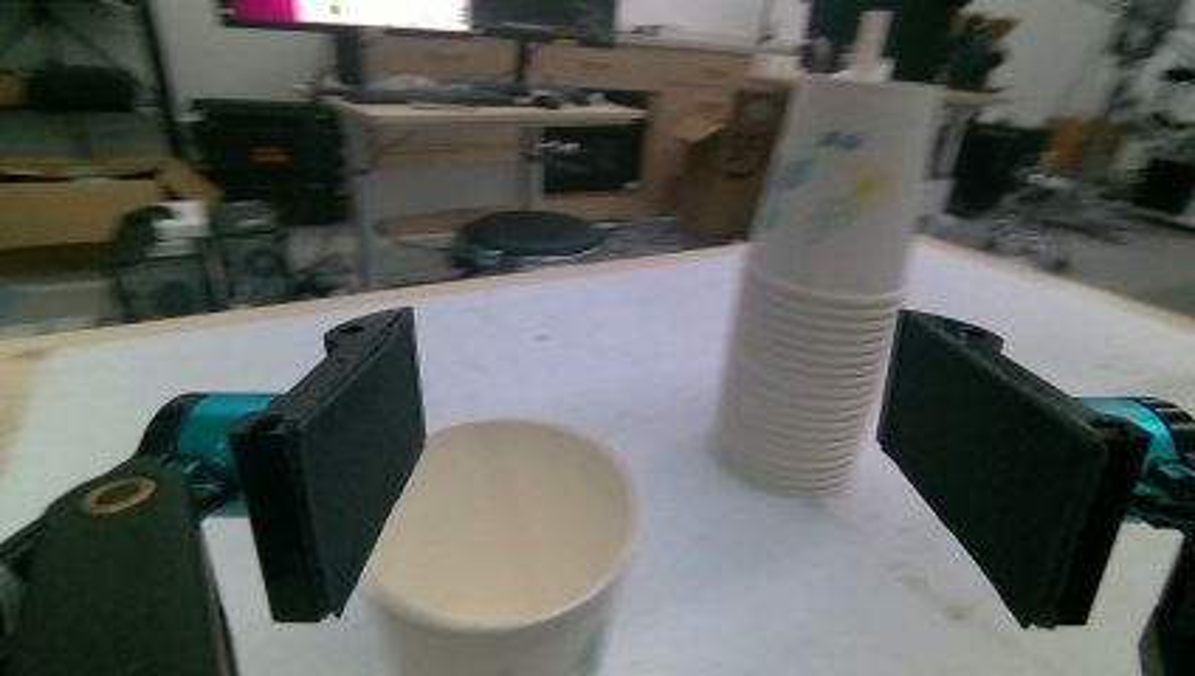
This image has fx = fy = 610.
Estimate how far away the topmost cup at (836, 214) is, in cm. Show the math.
Physical span ~ 7.6 cm
Endpoints: (822, 288), (863, 83)
Span in pixels = sqrt((863 - 822)**2 + (288 - 83)**2) = 209 px
Distance = focal length * physical span / span in pixels = 610 * 7.6 / 209 = 22.2 cm
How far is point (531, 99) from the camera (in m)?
1.65
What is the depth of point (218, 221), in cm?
154.6
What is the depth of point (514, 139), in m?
2.16
